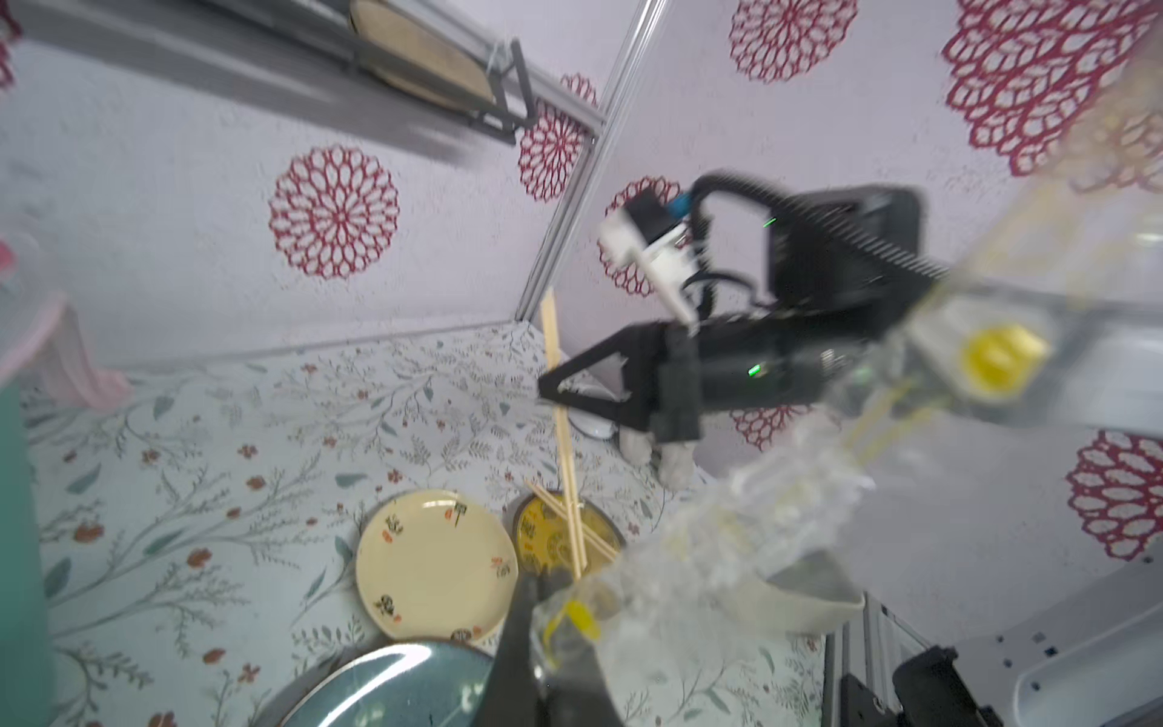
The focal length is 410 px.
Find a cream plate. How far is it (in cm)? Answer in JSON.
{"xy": [434, 558], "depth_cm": 38.9}
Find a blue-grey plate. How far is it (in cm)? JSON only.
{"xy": [418, 683], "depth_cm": 29.3}
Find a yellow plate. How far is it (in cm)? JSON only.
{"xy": [539, 528], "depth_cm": 47.4}
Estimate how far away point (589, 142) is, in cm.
79.1
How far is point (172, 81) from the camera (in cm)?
35.9
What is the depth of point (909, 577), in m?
0.62
